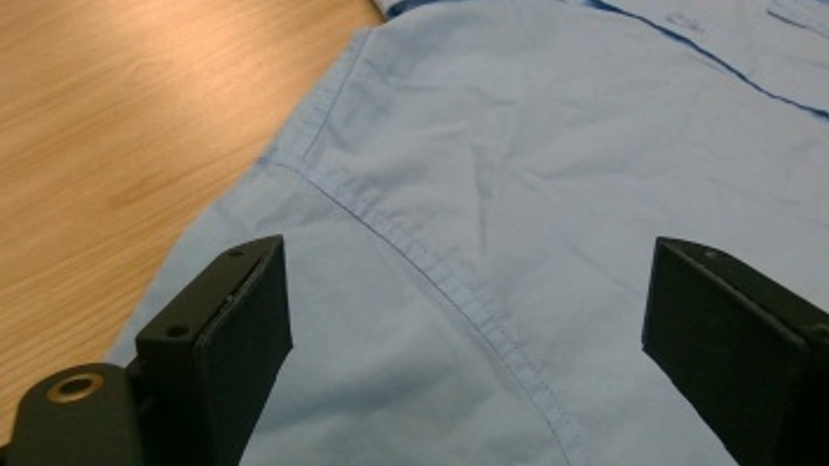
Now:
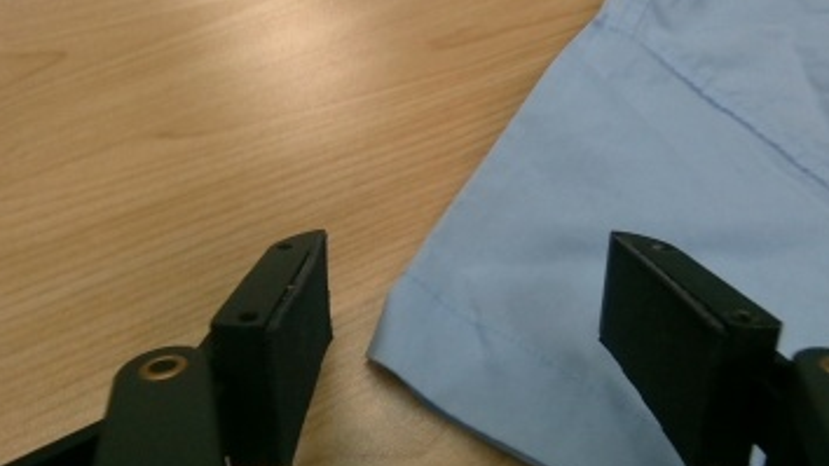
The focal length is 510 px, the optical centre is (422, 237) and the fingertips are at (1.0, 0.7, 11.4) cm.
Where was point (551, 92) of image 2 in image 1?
[198, 241]
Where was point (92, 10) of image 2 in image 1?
out of view
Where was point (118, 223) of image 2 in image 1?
out of view
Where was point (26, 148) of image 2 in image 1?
out of view
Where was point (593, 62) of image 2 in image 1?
[242, 211]
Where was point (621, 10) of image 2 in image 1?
[293, 138]
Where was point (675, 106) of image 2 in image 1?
[328, 243]
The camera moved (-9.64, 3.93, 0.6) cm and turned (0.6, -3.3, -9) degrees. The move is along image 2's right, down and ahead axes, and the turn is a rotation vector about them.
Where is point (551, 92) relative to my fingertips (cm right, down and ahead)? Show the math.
Match in image 1: (198, 241)
Lens distortion: small
Without the rotation = (198, 241) rotated by (-0.6, 3.3, 9) degrees = (234, 214)
Parallax in x = 234 - 551 = -317 px
Pixels from centre = 234 - 422 = -188 px
Depth = (focal length * move right - pixels from centre * move ahead) / parallax = (510 * (-9.64) - (-188) * 0.6) / (-317) = (-4916.4 - (-112.8)) / (-317) = -4803.6 / (-317) = 15.2 cm
Right of the camera = (x - centre x) * depth / focal length = (551 - 422) * 15.2 / 510 = 3.8 cm
Down from the camera = (y - centre y) * depth / focal length = (92 - 237) * 15.2 / 510 = -4.3 cm
Offset = (right, down, depth) - fingertips = (3.8, -4.3, 15.2) - (1.0, 0.7, 11.4) = (2.8, -5.0, 3.8) cm
If I closed now, would that point be between the fingertips? no
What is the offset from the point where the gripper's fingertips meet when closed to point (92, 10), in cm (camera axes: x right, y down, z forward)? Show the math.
Match in image 1: out of view, so can't triangulate
Estimated depth: about 17.4 cm
Right of the camera: about -11.4 cm
Down from the camera: about -7.8 cm
Offset = (right, down, depth) - fingertips = (-11.4, -7.8, 17.4) - (1.0, 0.7, 11.4) = (-12.4, -8.5, 6.0) cm
If I closed now, would that point be between the fingertips? no
